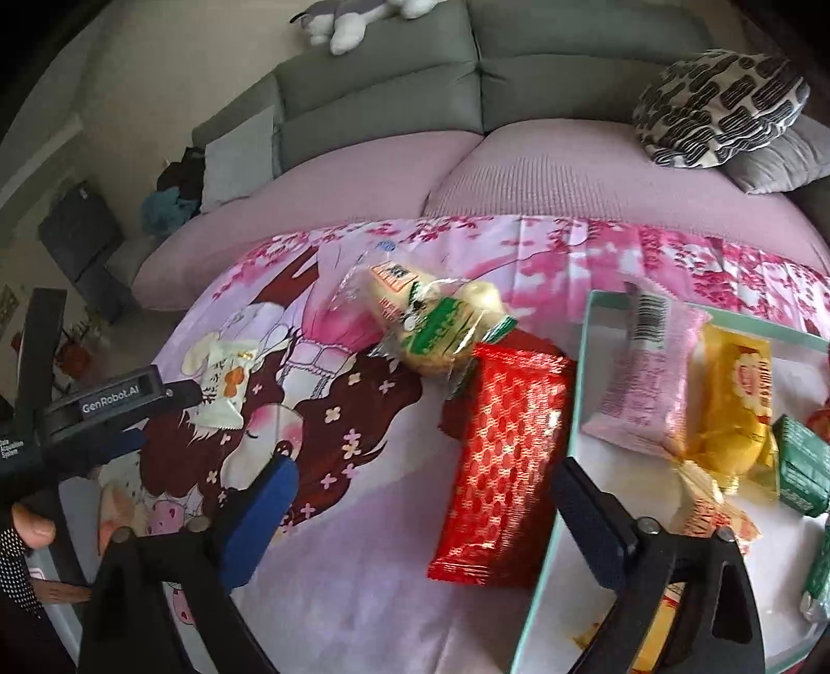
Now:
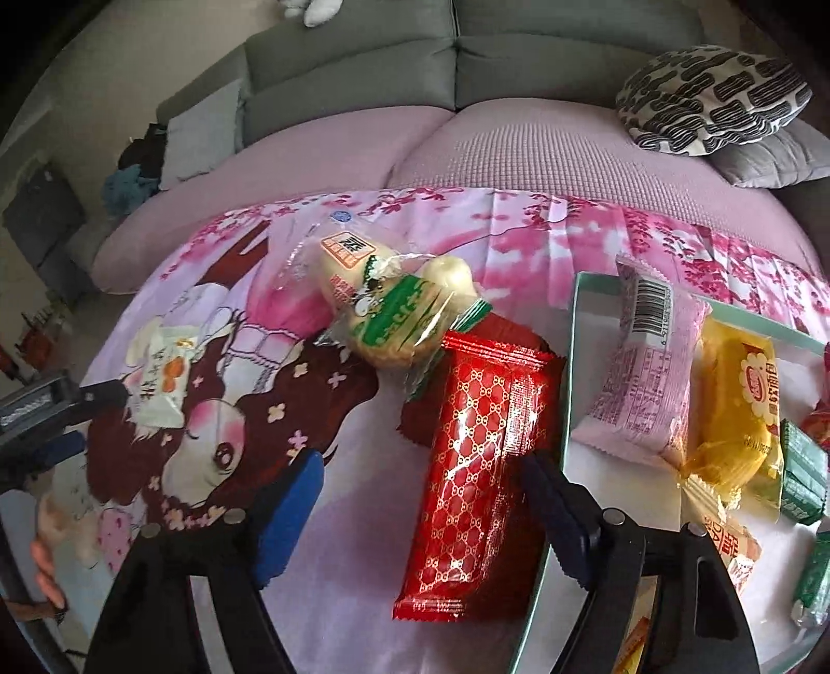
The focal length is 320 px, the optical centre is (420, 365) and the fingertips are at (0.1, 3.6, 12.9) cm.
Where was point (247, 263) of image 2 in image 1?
[299, 285]
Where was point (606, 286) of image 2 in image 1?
[617, 302]
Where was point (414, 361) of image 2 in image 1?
[454, 366]
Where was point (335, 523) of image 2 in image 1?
[383, 504]
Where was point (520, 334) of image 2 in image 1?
[540, 344]
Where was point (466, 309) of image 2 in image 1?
[495, 325]
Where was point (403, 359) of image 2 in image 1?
[445, 365]
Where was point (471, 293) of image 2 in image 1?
[499, 311]
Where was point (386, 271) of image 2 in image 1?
[428, 295]
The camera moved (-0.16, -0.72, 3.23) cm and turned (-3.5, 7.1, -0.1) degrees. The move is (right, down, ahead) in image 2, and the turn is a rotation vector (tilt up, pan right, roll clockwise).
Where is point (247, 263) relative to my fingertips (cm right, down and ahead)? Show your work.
Same point in image 1: (299, 285)
Lens distortion: too large to triangulate
Depth by eye ≈ 26.5 cm
Right of the camera ≈ -16.8 cm
Down from the camera ≈ -9.9 cm
From the fingertips = (right, down, depth) − fingertips = (-16.8, -9.9, 26.5) − (0.1, 3.6, 12.9) = (-16.9, -13.5, 13.6) cm
Between the fingers? no
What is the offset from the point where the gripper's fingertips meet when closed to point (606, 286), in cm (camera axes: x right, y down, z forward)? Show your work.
Same point in image 1: (617, 302)
Lens distortion: too large to triangulate
Depth by eye ≈ 15.7 cm
Right of the camera ≈ 10.6 cm
Down from the camera ≈ -4.5 cm
From the fingertips = (right, down, depth) − fingertips = (10.6, -4.5, 15.7) − (0.1, 3.6, 12.9) = (10.5, -8.1, 2.8) cm
Between the fingers? no
